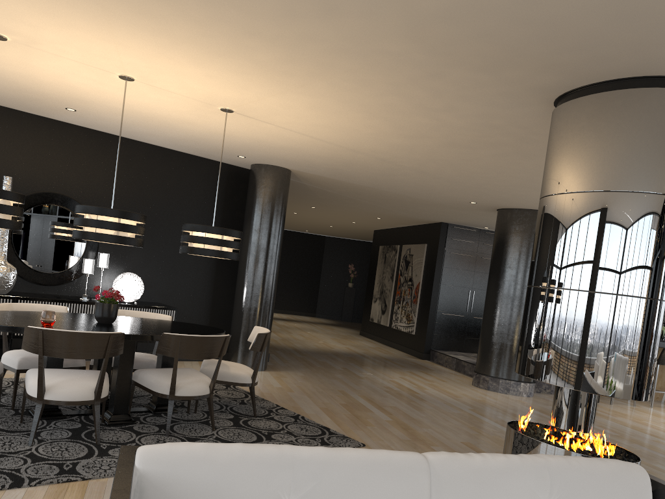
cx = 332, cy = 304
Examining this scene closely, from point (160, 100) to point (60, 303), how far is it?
2498 millimetres

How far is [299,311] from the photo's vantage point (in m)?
19.0

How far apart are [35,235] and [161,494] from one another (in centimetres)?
570

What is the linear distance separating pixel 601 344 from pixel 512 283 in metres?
5.26

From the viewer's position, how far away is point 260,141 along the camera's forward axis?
621cm

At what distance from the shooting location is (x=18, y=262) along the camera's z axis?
6.35 m

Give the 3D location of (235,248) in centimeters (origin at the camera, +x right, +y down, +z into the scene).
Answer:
(-86, -49, 507)

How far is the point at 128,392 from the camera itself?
455 centimetres

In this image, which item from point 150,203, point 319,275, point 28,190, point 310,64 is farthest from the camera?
point 319,275

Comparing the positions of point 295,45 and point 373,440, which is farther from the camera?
point 373,440

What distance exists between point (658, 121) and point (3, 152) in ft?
20.2

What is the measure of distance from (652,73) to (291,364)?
6.36 m

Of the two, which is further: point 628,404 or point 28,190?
point 628,404

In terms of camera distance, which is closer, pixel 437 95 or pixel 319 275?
pixel 437 95

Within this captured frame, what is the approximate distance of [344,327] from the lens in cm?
1651

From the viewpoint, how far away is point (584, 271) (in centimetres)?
342

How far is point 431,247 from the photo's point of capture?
1152 cm

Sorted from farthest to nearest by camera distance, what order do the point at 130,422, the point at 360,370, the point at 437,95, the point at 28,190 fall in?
the point at 360,370
the point at 28,190
the point at 130,422
the point at 437,95

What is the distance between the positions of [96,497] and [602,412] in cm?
697

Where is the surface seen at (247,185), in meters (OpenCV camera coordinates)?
(-1.20, -1.67, 8.05)

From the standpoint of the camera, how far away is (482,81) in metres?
3.66

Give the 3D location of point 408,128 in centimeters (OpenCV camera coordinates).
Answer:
(65, -152, 496)

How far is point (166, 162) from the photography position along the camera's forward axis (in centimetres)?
729
